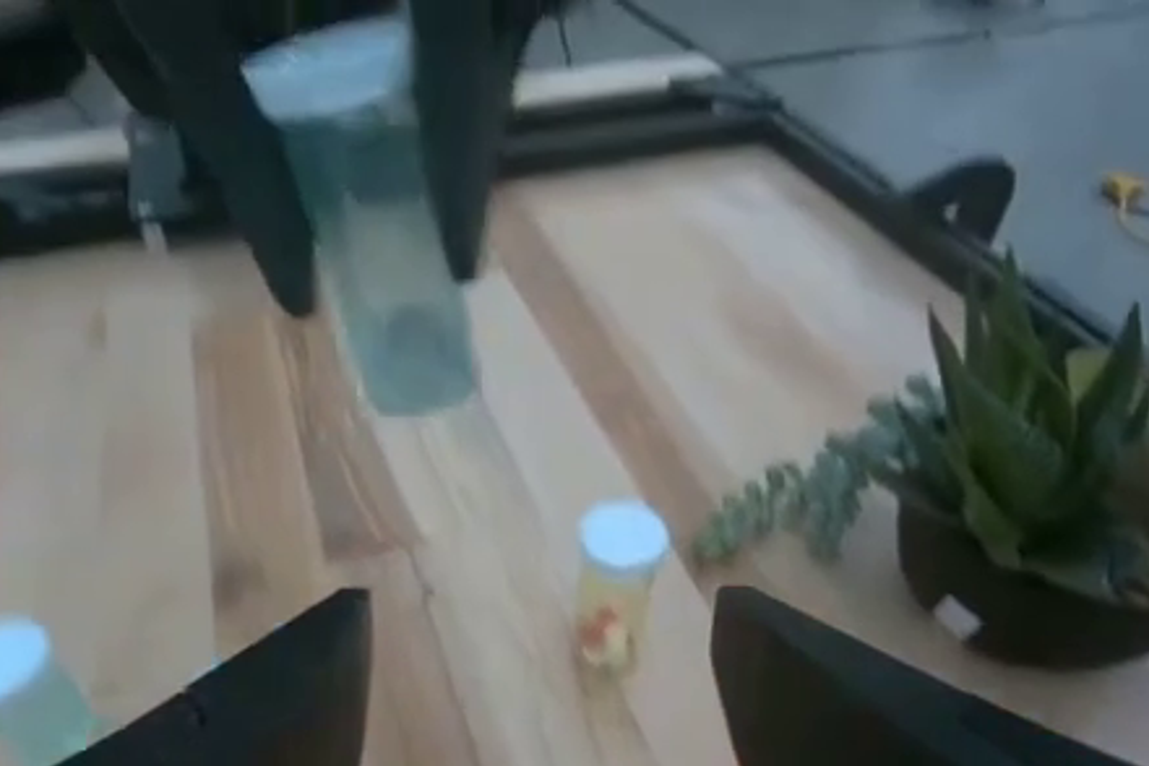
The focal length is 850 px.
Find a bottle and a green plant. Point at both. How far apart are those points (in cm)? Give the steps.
Bottle: pixel (626, 535), depth ≈ 25.4 cm
Green plant: pixel (1072, 454), depth ≈ 23.0 cm
Gap across the image ≈ 12.1 cm
Depth gap = 25.4 - 23.0 = 2.4 cm
Total distance = √(gap across the image² + depth gap²) = √(12.1² + 2.4²) = 12.3 cm
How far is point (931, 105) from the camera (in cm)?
274.6
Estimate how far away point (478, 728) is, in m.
0.277
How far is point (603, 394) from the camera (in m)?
0.397
